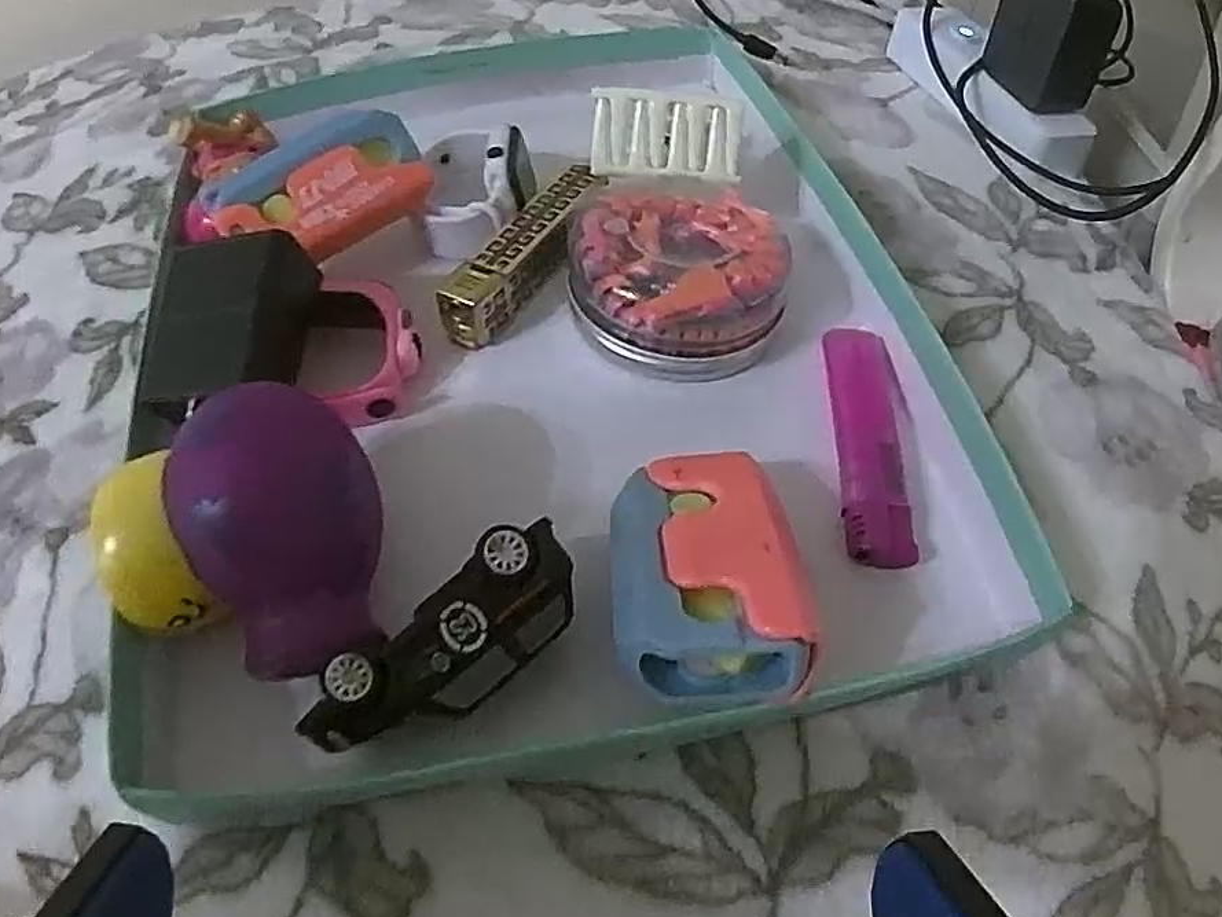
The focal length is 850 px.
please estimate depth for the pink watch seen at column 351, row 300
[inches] Close to 10.0 inches.
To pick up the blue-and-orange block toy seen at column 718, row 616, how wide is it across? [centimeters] I'd estimate 4.2 centimeters.
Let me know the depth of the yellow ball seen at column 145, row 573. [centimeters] Depth: 18.8 centimeters.
